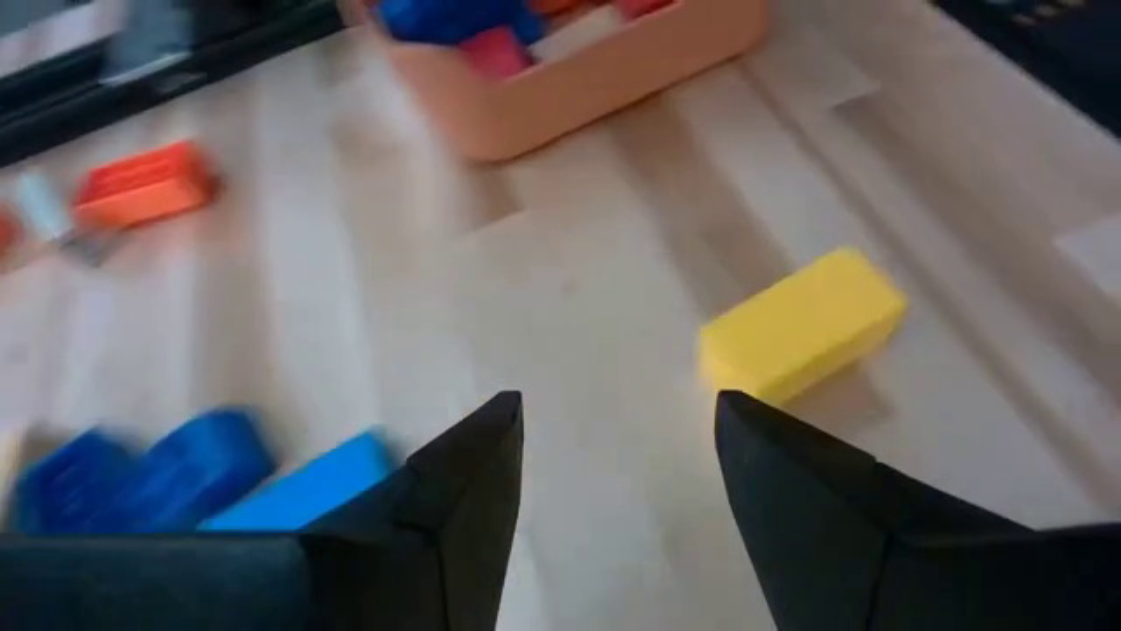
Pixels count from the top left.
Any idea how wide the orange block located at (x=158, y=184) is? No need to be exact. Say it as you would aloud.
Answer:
four centimetres
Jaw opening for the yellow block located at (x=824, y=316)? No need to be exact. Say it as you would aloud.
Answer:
three centimetres
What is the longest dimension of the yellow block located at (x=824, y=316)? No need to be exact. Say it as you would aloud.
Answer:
seven centimetres
